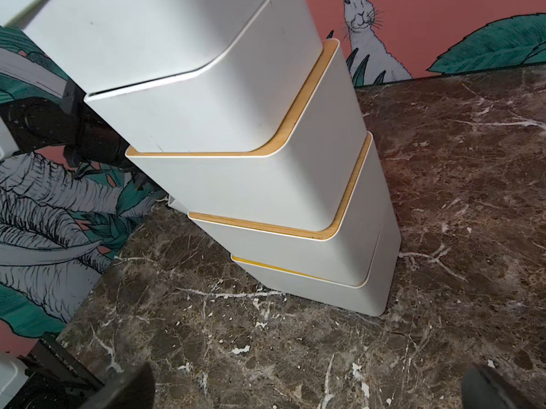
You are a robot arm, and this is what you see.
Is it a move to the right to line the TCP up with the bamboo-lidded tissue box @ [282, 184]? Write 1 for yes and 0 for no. 0
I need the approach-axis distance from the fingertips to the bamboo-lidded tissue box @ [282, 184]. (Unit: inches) About 5.9in
